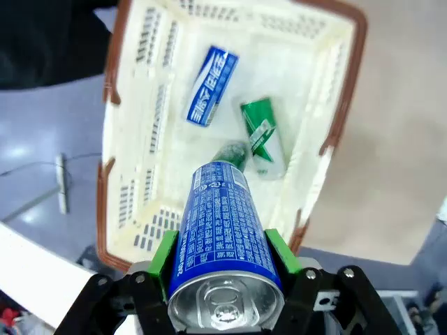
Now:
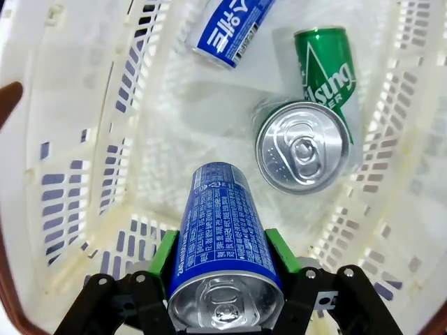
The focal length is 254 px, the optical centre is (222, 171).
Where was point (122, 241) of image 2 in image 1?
[155, 219]
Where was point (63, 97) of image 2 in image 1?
[128, 156]
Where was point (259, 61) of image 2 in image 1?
[225, 117]
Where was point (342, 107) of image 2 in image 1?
[264, 144]
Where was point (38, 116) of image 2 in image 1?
[120, 165]
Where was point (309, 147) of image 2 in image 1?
hidden
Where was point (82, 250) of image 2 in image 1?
[133, 224]
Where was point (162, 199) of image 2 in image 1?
[178, 197]
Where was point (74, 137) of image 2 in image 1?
[131, 169]
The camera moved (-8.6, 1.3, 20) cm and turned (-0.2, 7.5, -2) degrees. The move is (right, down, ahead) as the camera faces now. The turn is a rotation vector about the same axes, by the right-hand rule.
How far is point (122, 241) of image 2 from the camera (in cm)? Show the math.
Same point in image 1: (155, 219)
Lens distortion: too large to triangulate
Depth ≈ 23.2 cm
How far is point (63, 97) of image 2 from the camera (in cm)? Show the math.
Same point in image 1: (128, 156)
Lens distortion: too large to triangulate
Depth ≈ 11.7 cm
